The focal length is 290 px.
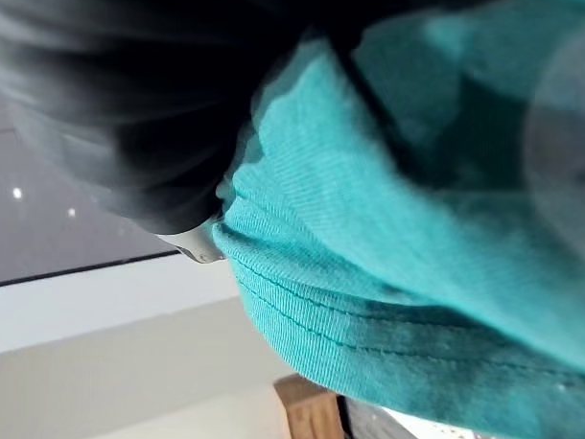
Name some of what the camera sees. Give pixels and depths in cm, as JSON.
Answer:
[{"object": "teal cloth", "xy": [424, 265], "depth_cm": 5.5}]

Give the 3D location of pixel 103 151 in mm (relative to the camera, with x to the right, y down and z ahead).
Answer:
(-41, -15, 62)

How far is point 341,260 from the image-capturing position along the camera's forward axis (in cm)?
6.4

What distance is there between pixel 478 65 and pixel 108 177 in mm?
81

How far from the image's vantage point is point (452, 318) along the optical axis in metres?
0.061

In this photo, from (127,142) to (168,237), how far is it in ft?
0.131

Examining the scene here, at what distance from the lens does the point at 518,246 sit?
50 millimetres

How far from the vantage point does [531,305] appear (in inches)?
1.97

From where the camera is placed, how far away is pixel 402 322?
0.208 ft

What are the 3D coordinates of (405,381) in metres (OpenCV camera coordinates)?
(0.024, 0.035, 0.062)

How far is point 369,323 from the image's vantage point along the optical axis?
6.4 cm

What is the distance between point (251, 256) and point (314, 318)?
0.022 meters

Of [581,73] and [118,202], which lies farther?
[118,202]

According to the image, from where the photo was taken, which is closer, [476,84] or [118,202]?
[476,84]

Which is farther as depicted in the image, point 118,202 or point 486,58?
point 118,202

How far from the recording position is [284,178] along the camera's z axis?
64mm

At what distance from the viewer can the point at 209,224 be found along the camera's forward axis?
0.303 feet
